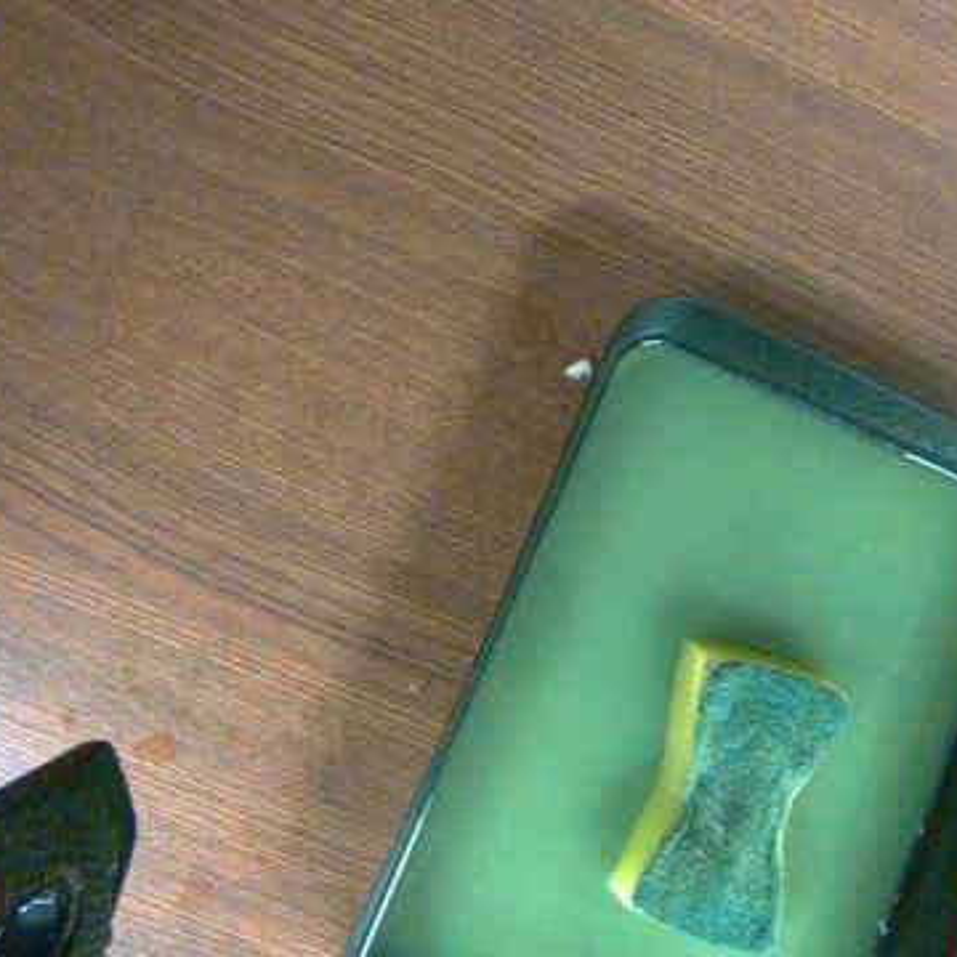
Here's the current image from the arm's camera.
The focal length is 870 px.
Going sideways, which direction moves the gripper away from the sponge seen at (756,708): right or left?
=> left
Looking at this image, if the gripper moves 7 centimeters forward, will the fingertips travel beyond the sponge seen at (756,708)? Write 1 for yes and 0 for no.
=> 0
